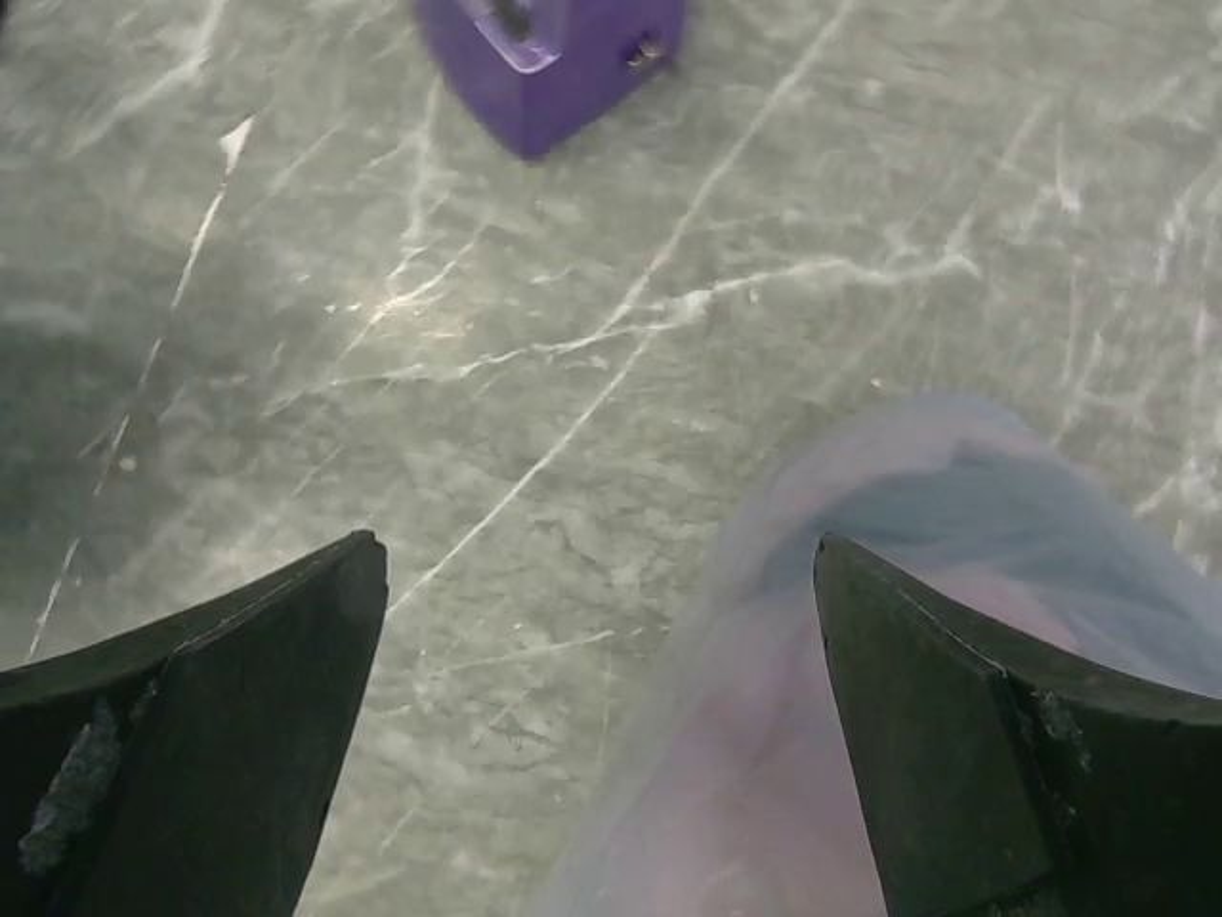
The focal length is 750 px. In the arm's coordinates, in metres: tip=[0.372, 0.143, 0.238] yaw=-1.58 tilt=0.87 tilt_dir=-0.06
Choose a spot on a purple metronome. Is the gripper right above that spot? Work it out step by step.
Purple metronome: pixel (537, 67)
Where the gripper would land: (592, 490)
Offset right in the image ≈ -0.022 m
Offset up in the image ≈ 0.173 m
Image right, in the arm's axes = (cos(yaw), sin(yaw)) = (cos(-1.58), sin(-1.58)) = (-0.009, -1.000)
Image up, in the arm's axes = (-sin(yaw), cos(yaw)) = (1.000, -0.009)
Move = offset right × image right + offset up × image up = -0.022 × (-0.009, -1.000) + 0.173 × (1.000, -0.009) = (0.173, 0.020) m
Goal = tip + move = (0.372, 0.143) + (0.173, 0.020) = (0.545, 0.163) m
Distance to move = √(0.173² + 0.020²) = 0.174 m
Lined up (within 0.02 m)? 0.174 ≥ 0.02, so no
